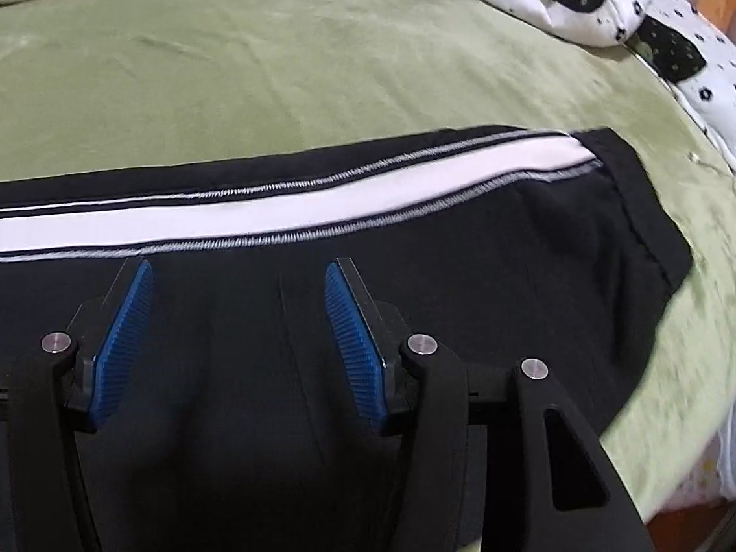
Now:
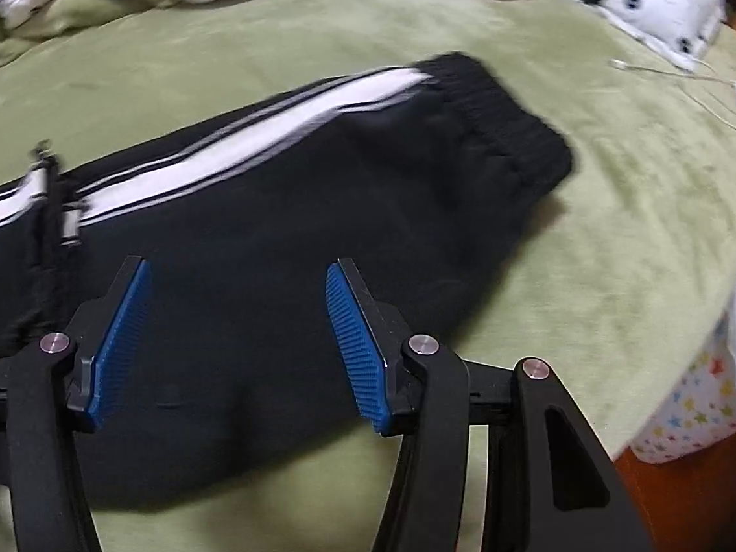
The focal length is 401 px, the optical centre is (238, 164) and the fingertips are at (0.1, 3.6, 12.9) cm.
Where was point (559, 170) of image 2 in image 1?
[681, 277]
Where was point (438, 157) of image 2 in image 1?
[603, 246]
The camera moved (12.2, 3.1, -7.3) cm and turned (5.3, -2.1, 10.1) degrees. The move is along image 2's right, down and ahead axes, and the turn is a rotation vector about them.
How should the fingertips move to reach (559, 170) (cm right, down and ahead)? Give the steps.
Match in image 1: (681, 277)
Lens distortion: too large to triangulate
Estimated depth ≈ 19.0 cm
Right of the camera ≈ 20.0 cm
Down from the camera ≈ 0.3 cm
Offset = (right, down, depth) - fingertips = (20.0, 0.3, 19.0) - (0.1, 3.6, 12.9) = (19.9, -3.3, 6.1) cm
Would the fingertips close on that exact spot? no
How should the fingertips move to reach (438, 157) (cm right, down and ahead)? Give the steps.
Match in image 1: (603, 246)
Lens distortion: too large to triangulate
Estimated depth ≈ 23.0 cm
Right of the camera ≈ 12.6 cm
Down from the camera ≈ -0.5 cm
Offset = (right, down, depth) - fingertips = (12.6, -0.5, 23.0) - (0.1, 3.6, 12.9) = (12.5, -4.1, 10.1) cm
Would the fingertips close on that exact spot? no
